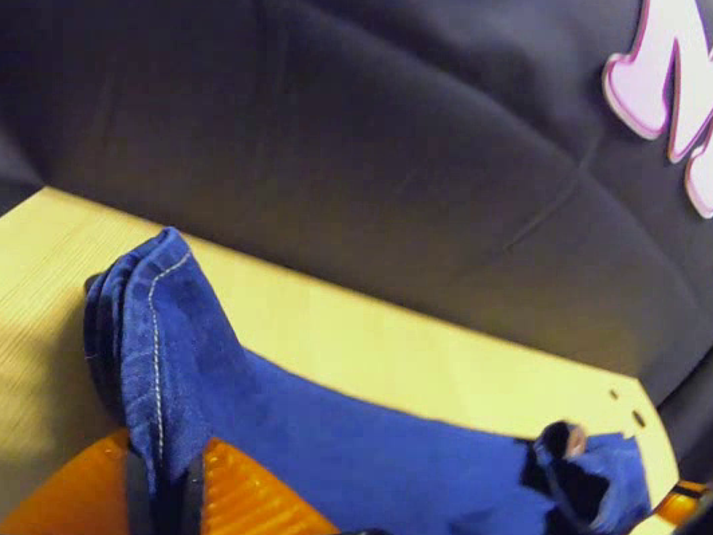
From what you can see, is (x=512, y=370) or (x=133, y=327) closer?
(x=133, y=327)

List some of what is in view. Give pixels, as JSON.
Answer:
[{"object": "cuffs", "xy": [150, 341]}]

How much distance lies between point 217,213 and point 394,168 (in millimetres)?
184

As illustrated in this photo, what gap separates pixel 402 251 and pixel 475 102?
0.632 ft

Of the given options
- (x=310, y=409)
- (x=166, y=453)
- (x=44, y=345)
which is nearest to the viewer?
(x=166, y=453)

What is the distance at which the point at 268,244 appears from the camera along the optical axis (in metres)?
0.45

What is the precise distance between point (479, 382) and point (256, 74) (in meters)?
0.41

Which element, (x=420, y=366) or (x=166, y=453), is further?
(x=420, y=366)

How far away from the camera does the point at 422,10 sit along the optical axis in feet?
0.87

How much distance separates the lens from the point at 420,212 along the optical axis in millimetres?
418

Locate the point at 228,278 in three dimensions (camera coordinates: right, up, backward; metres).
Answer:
(-0.126, -0.012, -0.410)

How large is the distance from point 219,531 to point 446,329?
1.562ft

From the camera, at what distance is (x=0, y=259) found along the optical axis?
266 millimetres

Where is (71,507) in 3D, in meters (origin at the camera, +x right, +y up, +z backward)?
(-0.059, -0.069, -0.072)

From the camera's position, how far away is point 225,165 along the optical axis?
367 millimetres

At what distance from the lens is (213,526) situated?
81mm

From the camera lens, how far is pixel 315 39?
0.28m

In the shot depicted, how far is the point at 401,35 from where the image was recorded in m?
0.28
